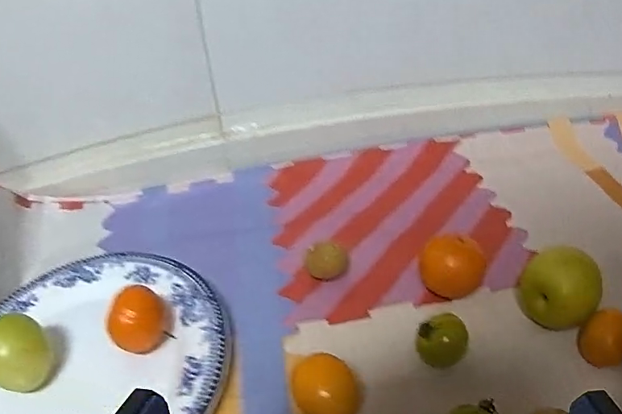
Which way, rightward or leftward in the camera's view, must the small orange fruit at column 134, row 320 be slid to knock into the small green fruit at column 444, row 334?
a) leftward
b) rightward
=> b
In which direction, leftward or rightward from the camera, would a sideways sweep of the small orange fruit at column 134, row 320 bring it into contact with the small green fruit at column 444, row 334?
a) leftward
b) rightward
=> b
